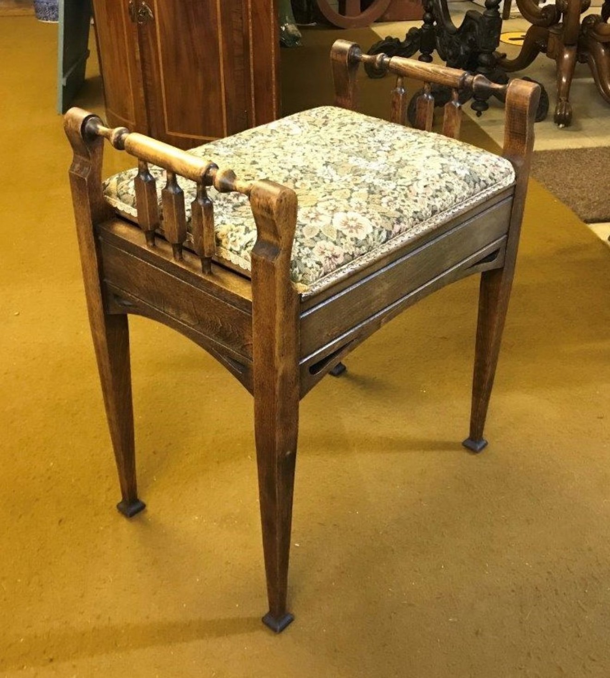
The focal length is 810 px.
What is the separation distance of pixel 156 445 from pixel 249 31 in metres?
1.42

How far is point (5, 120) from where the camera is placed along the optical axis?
118 inches

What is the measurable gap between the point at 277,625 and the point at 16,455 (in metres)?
0.60

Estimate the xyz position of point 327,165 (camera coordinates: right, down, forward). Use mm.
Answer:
(31, -233, 1092)

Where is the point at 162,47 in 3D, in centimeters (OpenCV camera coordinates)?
(-43, -89, 246)

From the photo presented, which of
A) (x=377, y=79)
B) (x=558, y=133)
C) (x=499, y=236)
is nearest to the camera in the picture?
(x=499, y=236)

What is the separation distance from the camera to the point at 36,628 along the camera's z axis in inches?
45.1

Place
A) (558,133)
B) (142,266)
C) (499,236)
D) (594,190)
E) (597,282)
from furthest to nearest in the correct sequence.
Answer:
(558,133), (594,190), (597,282), (499,236), (142,266)

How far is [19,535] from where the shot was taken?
50.9 inches

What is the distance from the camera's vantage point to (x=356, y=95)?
4.54 ft

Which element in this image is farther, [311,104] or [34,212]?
[311,104]

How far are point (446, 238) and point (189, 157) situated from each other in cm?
39

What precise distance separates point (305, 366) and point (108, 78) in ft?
7.03

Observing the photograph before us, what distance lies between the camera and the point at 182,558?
1.26 meters

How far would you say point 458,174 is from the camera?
109cm

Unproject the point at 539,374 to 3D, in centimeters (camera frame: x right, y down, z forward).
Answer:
(48, 7, 167)

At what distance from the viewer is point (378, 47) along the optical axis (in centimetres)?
341

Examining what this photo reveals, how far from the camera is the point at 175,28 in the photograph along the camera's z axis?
2418mm

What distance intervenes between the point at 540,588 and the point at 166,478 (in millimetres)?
639

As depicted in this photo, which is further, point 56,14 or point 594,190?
point 56,14

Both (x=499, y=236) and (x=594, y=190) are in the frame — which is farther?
(x=594, y=190)

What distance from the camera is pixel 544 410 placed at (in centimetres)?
157

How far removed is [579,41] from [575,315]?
165 cm
